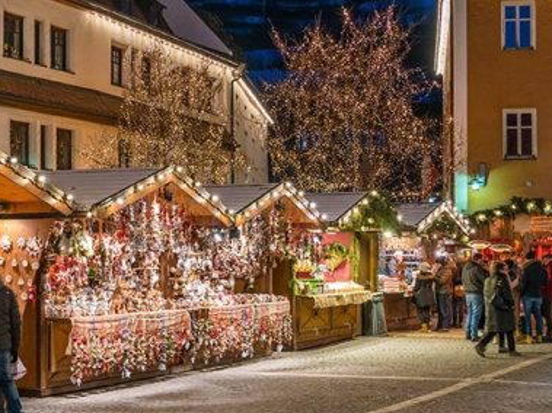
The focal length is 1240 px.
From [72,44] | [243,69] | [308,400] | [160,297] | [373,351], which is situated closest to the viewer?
[308,400]

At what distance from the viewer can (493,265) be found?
20.8m

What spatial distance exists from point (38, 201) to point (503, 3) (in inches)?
829

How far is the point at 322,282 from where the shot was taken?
2329 centimetres

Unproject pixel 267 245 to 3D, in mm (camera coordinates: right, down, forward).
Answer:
(-147, 656, 21194)

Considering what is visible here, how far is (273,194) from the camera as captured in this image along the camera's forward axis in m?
21.3

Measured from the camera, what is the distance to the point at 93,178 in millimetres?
17818

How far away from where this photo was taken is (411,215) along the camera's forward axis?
2860 centimetres

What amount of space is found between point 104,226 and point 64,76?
51.3ft

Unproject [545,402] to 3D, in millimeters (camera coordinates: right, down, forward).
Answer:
(3172, 2303, 14622)

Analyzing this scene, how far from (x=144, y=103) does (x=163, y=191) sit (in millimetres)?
15476

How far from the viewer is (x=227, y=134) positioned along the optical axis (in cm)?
4010

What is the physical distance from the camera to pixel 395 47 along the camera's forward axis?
4267 centimetres

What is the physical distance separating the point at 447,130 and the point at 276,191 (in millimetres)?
17401

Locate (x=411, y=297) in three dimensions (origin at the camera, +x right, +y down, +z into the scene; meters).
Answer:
(3.04, 2.04, 27.82)

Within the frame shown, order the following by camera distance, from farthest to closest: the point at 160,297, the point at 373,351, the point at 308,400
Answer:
the point at 373,351 > the point at 160,297 > the point at 308,400

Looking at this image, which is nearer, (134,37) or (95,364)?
(95,364)

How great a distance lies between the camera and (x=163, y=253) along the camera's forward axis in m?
18.5

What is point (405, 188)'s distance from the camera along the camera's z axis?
50.9 m

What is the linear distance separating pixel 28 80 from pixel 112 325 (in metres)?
14.9

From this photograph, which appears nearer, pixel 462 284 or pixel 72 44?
pixel 462 284

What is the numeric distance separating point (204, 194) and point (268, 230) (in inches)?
94.8

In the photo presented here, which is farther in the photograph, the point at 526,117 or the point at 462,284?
the point at 526,117
